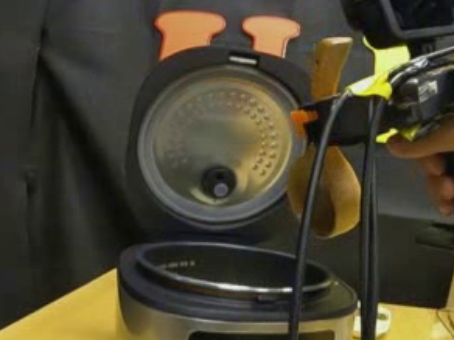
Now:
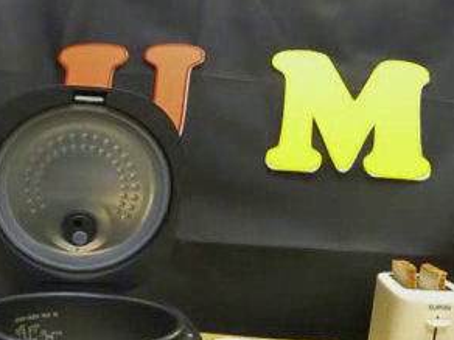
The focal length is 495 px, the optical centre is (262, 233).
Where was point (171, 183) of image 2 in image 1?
[304, 145]
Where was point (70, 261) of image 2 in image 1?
[207, 213]
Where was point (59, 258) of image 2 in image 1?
[197, 210]
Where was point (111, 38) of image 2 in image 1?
[207, 6]
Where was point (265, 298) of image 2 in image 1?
[348, 265]
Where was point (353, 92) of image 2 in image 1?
hidden
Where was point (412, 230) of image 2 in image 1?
out of view
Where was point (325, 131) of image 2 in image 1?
hidden
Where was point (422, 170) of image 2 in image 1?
out of view
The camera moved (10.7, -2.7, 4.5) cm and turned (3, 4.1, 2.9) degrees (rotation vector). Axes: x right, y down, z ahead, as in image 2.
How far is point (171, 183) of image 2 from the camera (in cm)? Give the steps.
Same point in image 1: (304, 145)
Lens distortion: too large to triangulate
Depth ≈ 53.5 cm
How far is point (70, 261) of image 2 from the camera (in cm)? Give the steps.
Same point in image 1: (207, 213)
Lens distortion: too large to triangulate
Depth ≈ 50.6 cm
